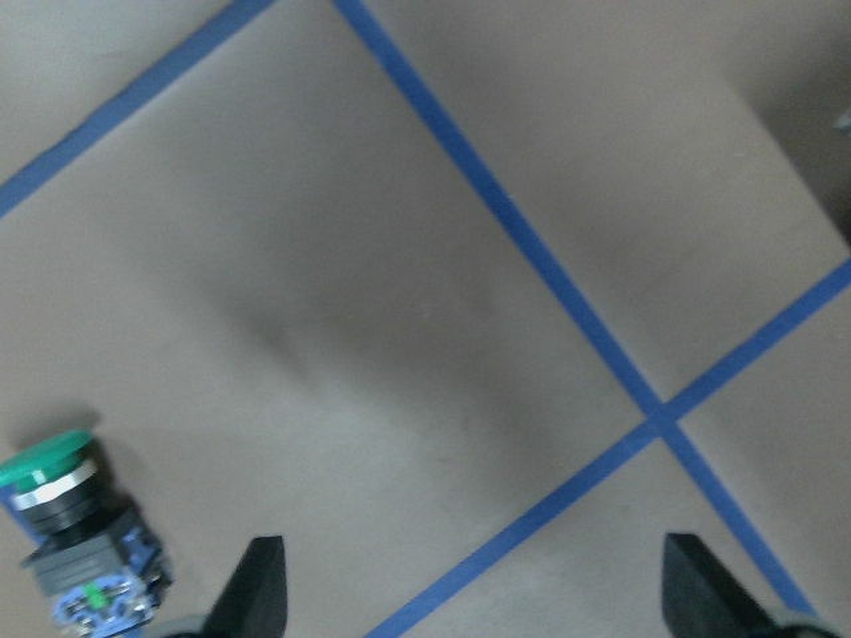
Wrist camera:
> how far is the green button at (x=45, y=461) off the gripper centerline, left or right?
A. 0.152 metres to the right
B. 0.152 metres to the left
B.
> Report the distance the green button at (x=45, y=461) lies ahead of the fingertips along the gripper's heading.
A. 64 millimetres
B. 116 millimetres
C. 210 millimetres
A.
